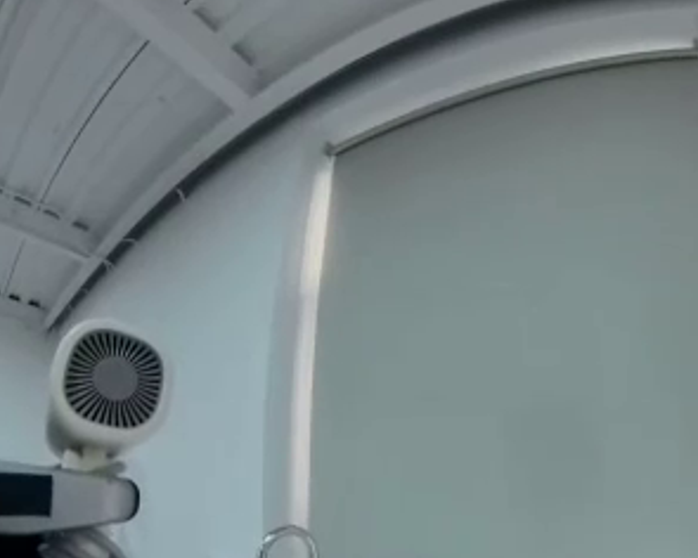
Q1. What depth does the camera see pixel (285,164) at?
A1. Around 58.1 inches

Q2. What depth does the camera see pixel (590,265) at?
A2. Around 30.1 inches

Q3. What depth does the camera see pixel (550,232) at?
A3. Around 34.2 inches

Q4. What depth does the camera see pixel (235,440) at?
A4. Around 38.9 inches

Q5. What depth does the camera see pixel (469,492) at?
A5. Around 26.4 inches

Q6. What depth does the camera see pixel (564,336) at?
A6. Around 28.3 inches

